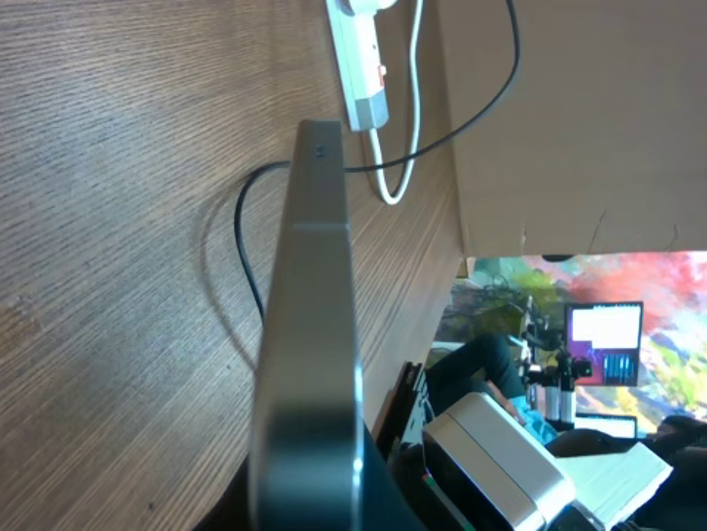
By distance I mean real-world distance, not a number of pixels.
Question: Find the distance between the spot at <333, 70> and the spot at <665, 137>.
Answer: Roughly 55 centimeters.

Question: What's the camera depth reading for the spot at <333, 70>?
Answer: Roughly 41 centimeters.

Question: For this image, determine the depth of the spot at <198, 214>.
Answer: Roughly 26 centimeters.

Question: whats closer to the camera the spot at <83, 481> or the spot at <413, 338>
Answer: The spot at <83, 481>.

